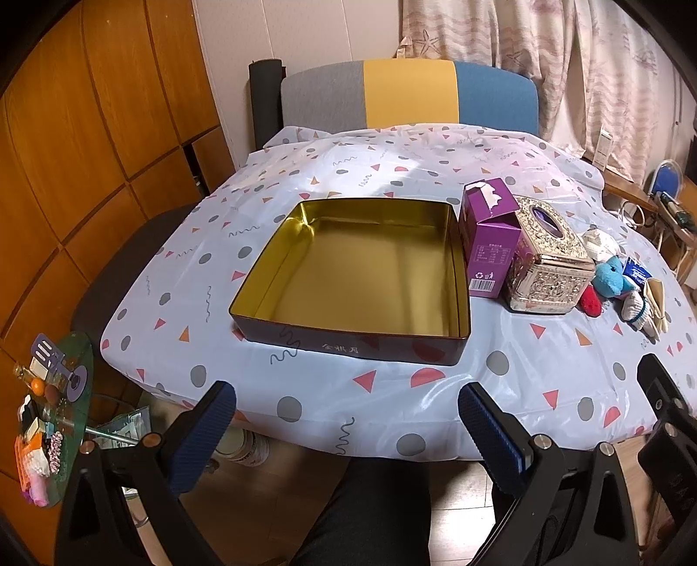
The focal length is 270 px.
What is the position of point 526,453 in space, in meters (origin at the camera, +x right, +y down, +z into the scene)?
(0.054, 0.045, 0.058)

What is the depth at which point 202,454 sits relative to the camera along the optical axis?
0.073 metres

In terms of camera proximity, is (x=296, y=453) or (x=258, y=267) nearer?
(x=258, y=267)

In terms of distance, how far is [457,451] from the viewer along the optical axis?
0.235 m

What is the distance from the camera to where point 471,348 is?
0.951 feet

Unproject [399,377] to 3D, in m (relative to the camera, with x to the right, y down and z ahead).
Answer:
(0.058, 0.080, 0.280)

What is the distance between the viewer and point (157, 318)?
401 millimetres

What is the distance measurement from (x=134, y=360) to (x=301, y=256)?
0.356m

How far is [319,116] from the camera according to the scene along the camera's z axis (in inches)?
36.93

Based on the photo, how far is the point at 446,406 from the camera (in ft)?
0.825

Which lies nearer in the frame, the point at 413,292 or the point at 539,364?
the point at 539,364

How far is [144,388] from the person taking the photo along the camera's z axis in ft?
1.193

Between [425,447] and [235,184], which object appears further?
[235,184]

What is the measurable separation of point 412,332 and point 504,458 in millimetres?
255

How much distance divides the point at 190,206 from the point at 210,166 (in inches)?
26.64

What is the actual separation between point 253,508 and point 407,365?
0.746 meters

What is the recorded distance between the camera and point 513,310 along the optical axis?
1.047ft

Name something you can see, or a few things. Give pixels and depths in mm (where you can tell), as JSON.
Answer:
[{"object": "blue plush dolphin", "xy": [610, 277]}, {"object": "purple carton", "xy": [490, 240], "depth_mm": 272}, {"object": "gold tissue box", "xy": [549, 261], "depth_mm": 246}, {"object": "red plush", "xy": [591, 301]}, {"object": "empty gold-lined tin box", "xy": [361, 279], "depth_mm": 390}]
